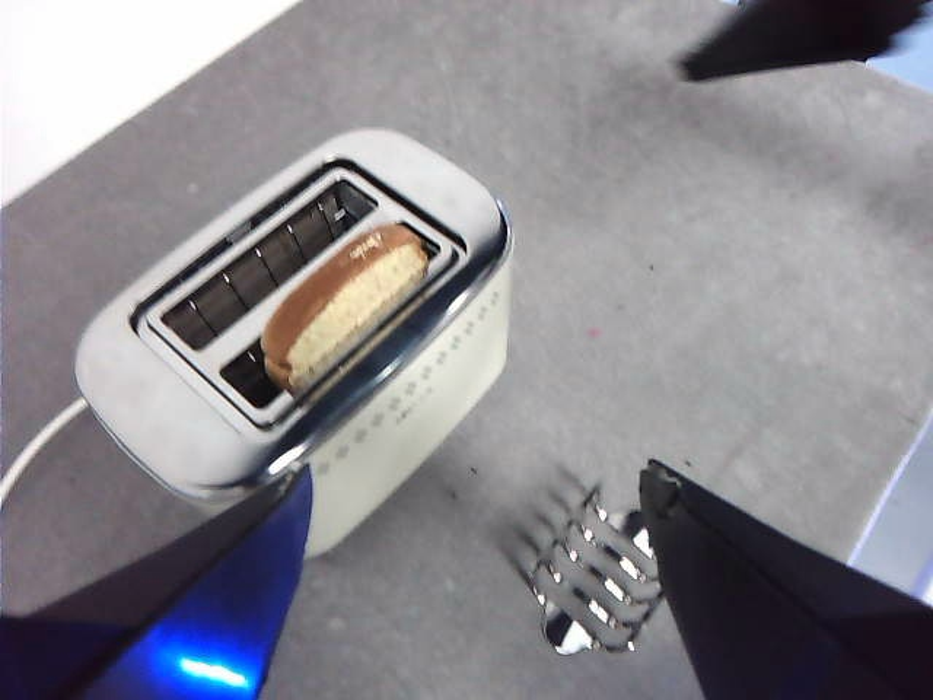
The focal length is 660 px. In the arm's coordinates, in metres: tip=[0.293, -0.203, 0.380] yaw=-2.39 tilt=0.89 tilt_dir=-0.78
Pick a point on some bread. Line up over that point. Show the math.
Bread: at (347, 283)
Going straight down, the gripper lands at: (506, 669)
Offset right in the image ≈ -0.072 m
Offset up in the image ≈ 0.156 m
Image right, in the arm's axes = (cos(yaw), sin(yaw)) = (cos(-2.39), sin(-2.39)) = (-0.731, -0.683)
Image up, in the arm's axes = (-sin(yaw), cos(yaw)) = (0.683, -0.731)
Move = offset right × image right + offset up × image up = -0.072 × (-0.731, -0.683) + 0.156 × (0.683, -0.731) = (0.159, -0.065) m
New position = tip + move = (0.293, -0.203) + (0.159, -0.065) = (0.452, -0.268) m
Distance to move = √(0.159² + (-0.065)²) = 0.172 m
Already lined up (within 0.02 m)? 0.172 ≥ 0.02, so no
